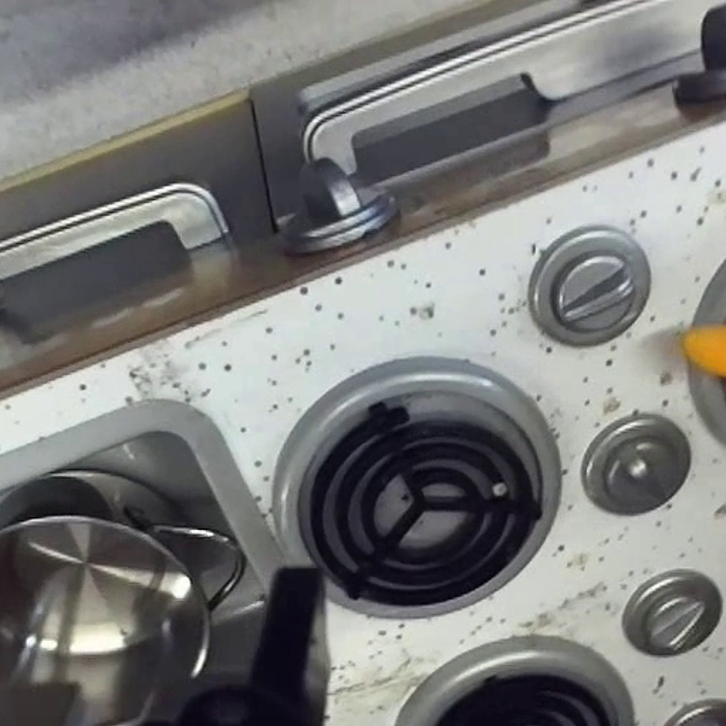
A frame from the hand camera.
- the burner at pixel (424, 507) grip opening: 0.105 m
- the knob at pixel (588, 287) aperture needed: 0.053 m
